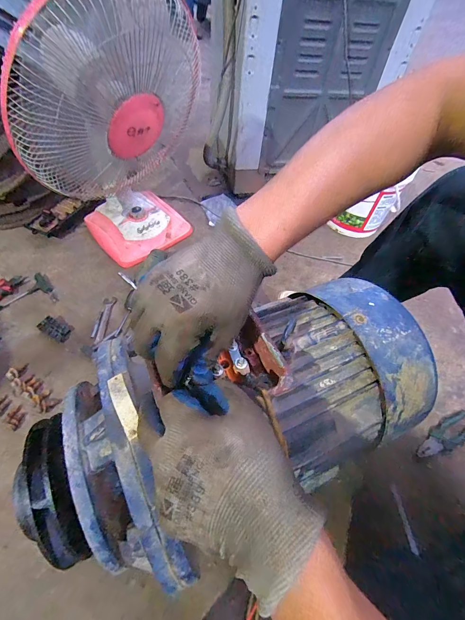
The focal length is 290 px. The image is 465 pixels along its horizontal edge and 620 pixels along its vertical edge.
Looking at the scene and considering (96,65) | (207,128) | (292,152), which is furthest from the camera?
(207,128)

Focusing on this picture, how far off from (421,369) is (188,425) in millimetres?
313

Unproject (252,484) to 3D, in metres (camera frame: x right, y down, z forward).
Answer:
(0.012, 0.106, 0.178)

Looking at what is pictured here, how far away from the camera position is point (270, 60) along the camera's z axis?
86.2 cm

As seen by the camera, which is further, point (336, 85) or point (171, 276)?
point (336, 85)

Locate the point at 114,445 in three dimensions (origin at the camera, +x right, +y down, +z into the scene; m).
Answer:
(-0.102, 0.118, 0.254)

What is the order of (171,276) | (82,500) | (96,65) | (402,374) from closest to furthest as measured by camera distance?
1. (171,276)
2. (82,500)
3. (402,374)
4. (96,65)

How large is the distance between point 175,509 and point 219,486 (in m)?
0.034

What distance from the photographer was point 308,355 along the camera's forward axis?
35.3cm

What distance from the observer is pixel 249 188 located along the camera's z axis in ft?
3.844

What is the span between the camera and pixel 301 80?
2.985 feet

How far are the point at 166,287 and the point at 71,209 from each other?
849 millimetres

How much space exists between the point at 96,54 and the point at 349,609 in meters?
0.798

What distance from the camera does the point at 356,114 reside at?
0.243 metres

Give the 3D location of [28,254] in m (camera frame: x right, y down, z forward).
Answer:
(-0.584, -0.159, 0.835)

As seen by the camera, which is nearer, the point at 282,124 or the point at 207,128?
the point at 282,124

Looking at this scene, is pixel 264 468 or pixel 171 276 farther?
pixel 171 276

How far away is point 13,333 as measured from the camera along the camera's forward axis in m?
0.668

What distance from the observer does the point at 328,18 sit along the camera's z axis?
0.796 meters

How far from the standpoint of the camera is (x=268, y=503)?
176mm

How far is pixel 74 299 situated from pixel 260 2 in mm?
922

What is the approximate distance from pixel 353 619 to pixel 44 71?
81.5cm

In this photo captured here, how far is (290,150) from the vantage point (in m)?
1.065
